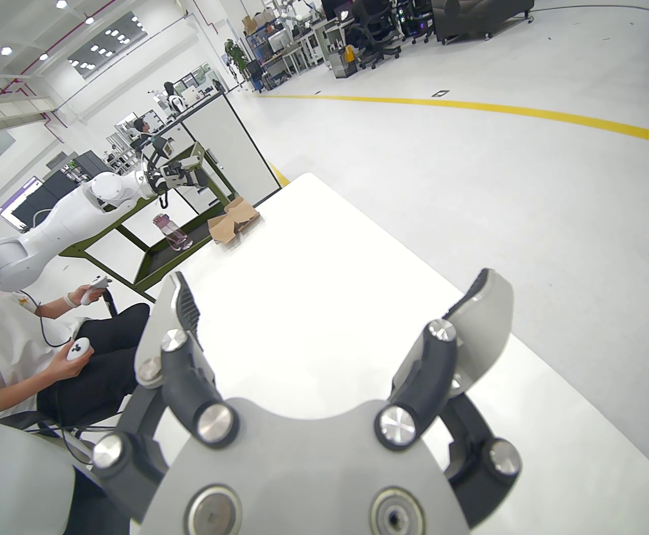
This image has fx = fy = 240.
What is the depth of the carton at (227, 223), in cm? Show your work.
Actual span ≈ 14.1 cm
Edge pixels: (212, 237), (250, 204)
Apparent span = sqrt((250 - 212)^2 + (237 - 204)^2) = 50 px
Depth = focal length * actual span / apparent span = 240 * 14.1 / 50 = 67.7 cm
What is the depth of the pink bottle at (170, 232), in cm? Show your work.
Actual span ≈ 19.6 cm
Edge pixels: (155, 217), (187, 249)
Apparent span = sqrt((187 - 155)^2 + (249 - 217)^2) = 45 px
Depth = focal length * actual span / apparent span = 240 * 19.6 / 45 = 104.5 cm
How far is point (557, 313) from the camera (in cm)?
74.2
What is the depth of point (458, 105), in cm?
187.1
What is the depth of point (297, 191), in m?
0.70
